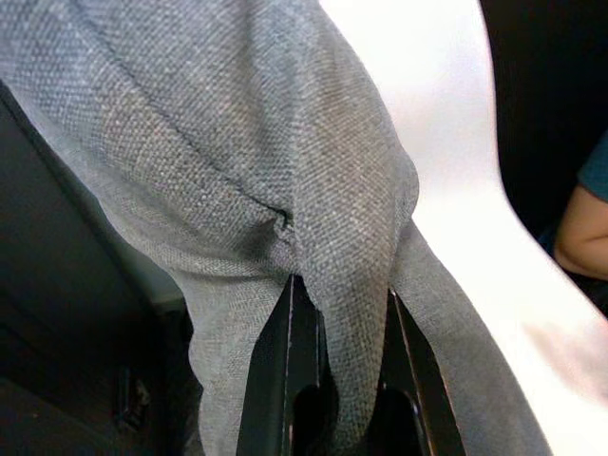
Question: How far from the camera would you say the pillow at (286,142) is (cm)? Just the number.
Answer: 6.9

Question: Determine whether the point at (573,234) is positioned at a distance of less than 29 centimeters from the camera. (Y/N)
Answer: N

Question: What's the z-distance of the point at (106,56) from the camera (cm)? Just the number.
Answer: 6.4

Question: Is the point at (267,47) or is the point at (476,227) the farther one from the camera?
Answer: point at (476,227)

